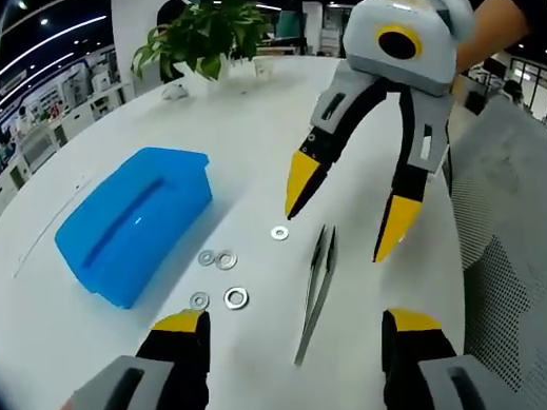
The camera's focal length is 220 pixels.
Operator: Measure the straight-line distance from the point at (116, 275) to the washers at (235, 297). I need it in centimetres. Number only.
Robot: 9.8
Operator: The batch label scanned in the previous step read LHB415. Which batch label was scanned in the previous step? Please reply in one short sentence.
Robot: The batch label scanned was LHB415.
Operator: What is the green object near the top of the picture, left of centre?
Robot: It is a leafy plant.
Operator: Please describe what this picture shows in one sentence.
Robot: Robotic grippers with yellow-tipped fingers are positioned around a white table holding a blue plastic container, several metal washers and a pair of tweezers, with a green plant and a workspace in the background.
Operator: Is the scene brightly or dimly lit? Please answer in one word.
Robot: Brightly
